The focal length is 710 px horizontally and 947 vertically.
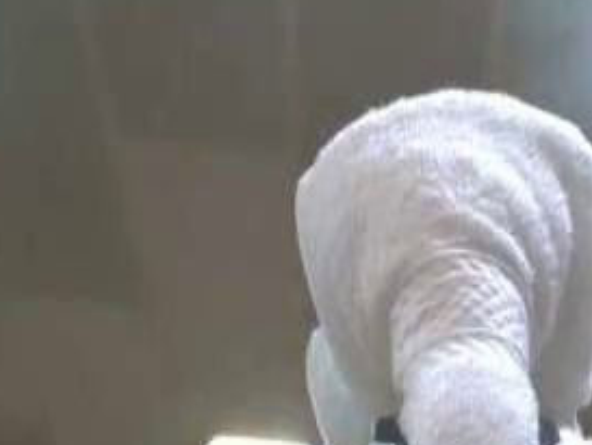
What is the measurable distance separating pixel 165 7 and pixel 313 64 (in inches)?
8.34

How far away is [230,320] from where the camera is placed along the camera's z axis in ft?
4.396

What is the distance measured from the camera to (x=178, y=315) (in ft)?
4.456

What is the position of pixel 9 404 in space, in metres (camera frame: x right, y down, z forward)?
(-0.572, 0.278, 1.577)

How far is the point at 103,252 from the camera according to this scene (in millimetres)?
1306

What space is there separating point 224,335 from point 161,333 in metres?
0.119

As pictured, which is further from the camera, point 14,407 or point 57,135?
point 14,407

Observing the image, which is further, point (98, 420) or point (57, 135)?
point (98, 420)

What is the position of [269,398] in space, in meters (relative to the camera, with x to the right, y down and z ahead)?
(-0.045, 0.259, 1.433)

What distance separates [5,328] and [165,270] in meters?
0.361

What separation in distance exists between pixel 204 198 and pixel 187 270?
13.4 cm

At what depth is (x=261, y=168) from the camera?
1.151 metres

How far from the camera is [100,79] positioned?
1.119 m

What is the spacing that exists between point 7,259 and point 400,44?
77.7cm

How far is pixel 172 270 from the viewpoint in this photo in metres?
1.299

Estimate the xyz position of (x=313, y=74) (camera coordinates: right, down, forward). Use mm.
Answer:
(29, -164, 1046)

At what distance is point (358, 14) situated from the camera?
3.227ft

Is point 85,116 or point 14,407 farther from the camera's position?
point 14,407

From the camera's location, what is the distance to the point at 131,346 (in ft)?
4.666

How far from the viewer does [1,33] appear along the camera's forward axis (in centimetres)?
110.9

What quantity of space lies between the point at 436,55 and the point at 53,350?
886 millimetres
